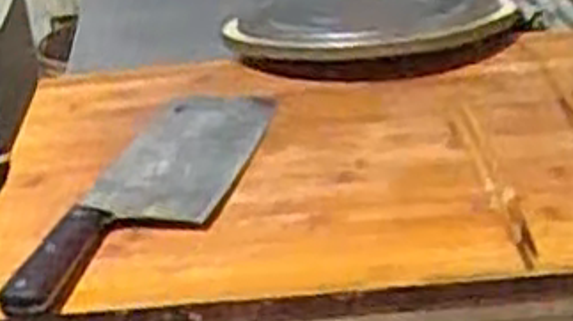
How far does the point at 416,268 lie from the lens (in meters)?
0.702

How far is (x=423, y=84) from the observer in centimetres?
94.0

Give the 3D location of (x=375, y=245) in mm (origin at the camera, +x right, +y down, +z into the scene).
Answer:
(55, 53, 734)

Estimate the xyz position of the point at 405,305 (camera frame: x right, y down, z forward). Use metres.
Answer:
(0.071, 0.087, 0.702)

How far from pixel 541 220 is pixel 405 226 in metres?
0.086

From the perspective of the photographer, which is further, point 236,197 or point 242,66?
point 242,66

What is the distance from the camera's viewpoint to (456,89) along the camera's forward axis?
939 mm

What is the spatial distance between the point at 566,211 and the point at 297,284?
182 millimetres

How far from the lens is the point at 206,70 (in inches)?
39.79

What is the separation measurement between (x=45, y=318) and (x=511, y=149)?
13.78 inches

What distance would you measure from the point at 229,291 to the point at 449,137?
23.7 cm

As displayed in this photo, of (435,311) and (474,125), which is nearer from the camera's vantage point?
(435,311)

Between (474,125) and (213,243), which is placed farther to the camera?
(474,125)

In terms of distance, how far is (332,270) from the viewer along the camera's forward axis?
0.714 metres

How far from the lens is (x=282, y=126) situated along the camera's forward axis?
2.873 feet

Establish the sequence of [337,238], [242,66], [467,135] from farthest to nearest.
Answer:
1. [242,66]
2. [467,135]
3. [337,238]

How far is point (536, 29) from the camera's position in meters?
1.047

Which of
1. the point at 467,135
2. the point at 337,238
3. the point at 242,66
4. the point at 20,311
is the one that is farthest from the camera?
the point at 242,66

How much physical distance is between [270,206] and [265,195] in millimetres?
13

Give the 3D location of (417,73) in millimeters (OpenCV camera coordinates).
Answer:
(108, -71, 974)

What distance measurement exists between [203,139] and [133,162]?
0.182 ft

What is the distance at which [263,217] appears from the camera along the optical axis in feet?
2.552

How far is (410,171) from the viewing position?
817 millimetres
